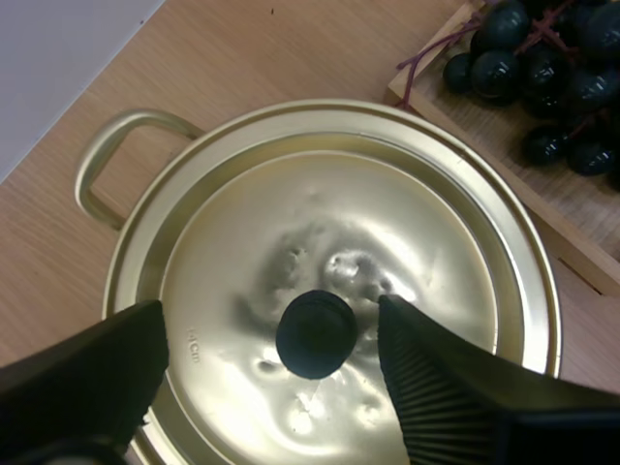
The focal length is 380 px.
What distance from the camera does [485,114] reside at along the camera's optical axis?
0.674ft

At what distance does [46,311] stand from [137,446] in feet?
0.441

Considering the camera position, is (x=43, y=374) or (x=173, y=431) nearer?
(x=43, y=374)

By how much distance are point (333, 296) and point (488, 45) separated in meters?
0.137

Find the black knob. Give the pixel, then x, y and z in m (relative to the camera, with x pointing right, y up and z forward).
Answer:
(316,333), at (0.000, -0.031, 0.115)

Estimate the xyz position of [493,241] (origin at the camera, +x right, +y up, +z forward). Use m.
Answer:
(0.065, -0.004, 0.138)

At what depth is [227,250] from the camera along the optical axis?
14.8cm

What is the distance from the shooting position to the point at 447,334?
0.088m

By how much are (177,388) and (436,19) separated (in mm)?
237

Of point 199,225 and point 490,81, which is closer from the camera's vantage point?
point 199,225

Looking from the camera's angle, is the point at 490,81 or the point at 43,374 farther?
the point at 490,81

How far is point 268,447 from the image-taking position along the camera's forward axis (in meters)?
0.142

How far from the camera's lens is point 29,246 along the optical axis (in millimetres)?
233

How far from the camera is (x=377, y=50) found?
22.4 cm

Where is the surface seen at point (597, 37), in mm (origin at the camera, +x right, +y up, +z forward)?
(109, 75, 145)

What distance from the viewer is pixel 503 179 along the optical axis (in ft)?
0.454

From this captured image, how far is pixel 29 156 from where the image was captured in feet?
0.785

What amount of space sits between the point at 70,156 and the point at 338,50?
0.181 m
